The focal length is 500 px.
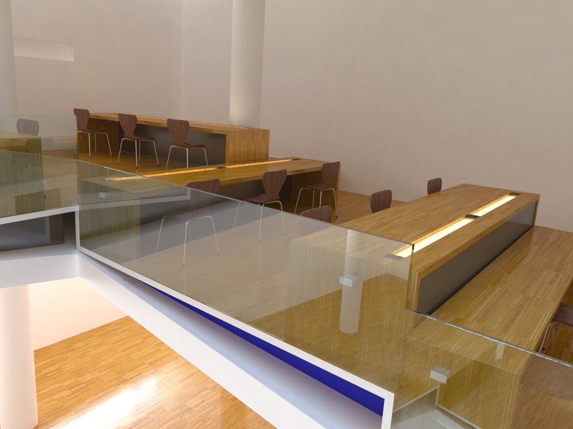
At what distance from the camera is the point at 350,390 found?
117 inches

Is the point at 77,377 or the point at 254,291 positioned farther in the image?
the point at 77,377

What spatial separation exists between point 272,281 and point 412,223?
1115 millimetres

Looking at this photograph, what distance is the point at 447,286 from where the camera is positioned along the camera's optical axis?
2.91 m

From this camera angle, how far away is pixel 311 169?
19.3 ft

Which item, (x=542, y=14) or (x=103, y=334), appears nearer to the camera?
(x=542, y=14)

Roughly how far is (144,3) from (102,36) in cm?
107

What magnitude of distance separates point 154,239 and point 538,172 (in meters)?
4.89

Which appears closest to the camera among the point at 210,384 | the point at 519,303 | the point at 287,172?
the point at 519,303

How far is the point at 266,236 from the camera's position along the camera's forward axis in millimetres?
2893

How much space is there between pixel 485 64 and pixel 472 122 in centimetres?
74

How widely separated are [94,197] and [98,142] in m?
4.15

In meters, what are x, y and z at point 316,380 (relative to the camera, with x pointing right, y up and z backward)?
(0.19, -1.05, -3.12)

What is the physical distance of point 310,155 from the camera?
8159 mm

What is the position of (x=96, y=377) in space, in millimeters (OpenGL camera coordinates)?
(-2899, -2498, -7572)

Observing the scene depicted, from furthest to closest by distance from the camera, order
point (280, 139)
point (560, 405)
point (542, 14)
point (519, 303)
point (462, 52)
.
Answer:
point (280, 139) → point (462, 52) → point (542, 14) → point (519, 303) → point (560, 405)

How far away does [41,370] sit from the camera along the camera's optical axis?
769cm

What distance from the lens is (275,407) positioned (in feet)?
9.73

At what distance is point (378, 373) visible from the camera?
98.7 inches

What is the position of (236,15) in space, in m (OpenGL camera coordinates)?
(-0.65, 2.58, -6.43)

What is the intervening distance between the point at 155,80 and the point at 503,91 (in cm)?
603

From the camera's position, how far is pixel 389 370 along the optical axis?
2.46 m
